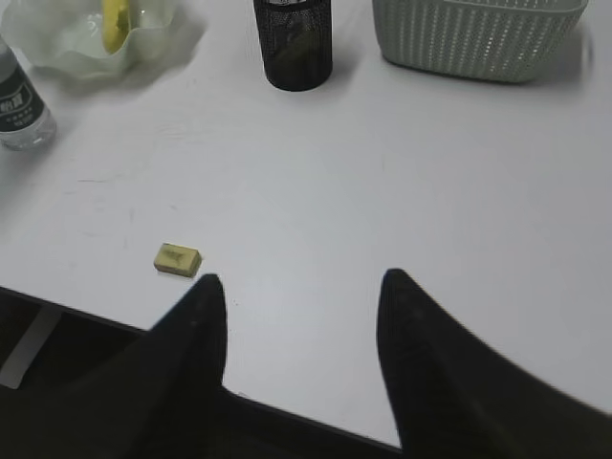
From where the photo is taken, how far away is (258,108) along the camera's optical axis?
0.49 m

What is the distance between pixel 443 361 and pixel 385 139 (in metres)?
0.39

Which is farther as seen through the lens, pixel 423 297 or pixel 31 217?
pixel 31 217

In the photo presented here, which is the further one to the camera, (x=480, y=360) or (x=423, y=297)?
(x=423, y=297)

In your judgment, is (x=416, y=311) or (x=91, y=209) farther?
(x=91, y=209)

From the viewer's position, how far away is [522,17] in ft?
1.35

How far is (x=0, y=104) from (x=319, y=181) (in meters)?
0.29

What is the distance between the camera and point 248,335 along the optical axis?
345 mm

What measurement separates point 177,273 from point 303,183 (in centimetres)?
13.5

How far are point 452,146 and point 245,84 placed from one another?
0.753 ft

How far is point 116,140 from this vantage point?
475mm

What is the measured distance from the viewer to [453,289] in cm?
35.3

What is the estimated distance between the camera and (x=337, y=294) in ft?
1.18

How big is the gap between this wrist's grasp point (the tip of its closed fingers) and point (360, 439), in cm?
21.9

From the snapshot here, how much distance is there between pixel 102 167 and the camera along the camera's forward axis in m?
0.45

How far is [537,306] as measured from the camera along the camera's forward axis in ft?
1.12

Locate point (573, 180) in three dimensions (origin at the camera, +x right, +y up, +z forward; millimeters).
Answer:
(226, 27, 403)

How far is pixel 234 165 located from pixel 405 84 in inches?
7.87

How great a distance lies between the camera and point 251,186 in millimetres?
427

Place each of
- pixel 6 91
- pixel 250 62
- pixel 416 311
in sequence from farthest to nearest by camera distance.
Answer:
1. pixel 250 62
2. pixel 6 91
3. pixel 416 311

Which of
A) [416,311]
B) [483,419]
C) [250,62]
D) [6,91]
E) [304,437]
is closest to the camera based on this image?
[483,419]

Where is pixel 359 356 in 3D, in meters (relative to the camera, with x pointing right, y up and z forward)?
(0.036, -0.101, 0.330)

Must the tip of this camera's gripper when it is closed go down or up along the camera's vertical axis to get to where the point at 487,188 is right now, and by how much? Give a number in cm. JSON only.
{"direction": "up", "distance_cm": 4.6}

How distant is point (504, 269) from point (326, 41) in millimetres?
280

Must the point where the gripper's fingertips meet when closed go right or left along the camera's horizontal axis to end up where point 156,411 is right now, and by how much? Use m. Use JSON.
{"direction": "left", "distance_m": 0.020}

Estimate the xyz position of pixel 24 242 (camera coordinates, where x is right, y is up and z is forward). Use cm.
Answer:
(-24.5, -2.6, 40.9)

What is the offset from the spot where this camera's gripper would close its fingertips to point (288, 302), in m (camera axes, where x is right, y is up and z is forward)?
(-0.014, -0.043, 0.236)
